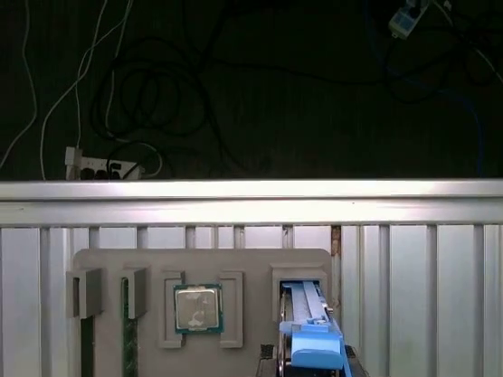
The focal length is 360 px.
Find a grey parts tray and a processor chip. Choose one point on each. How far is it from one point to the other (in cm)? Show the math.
Grey parts tray: at (245, 262), depth ≈ 28.5 cm
Processor chip: at (197, 310), depth ≈ 27.2 cm
Gap across the image ≈ 5.0 cm
Depth gap = 28.5 - 27.2 = 1.3 cm
Total distance = √(gap across the image² + depth gap²) = √(5.0² + 1.3²) = 5.2 cm
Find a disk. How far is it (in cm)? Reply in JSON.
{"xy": [314, 353], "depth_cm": 13.0}
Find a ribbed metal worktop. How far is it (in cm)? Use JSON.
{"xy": [452, 299], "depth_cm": 29.9}
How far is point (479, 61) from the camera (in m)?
1.138
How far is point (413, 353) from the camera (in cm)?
29.8
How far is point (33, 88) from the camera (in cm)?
111.6
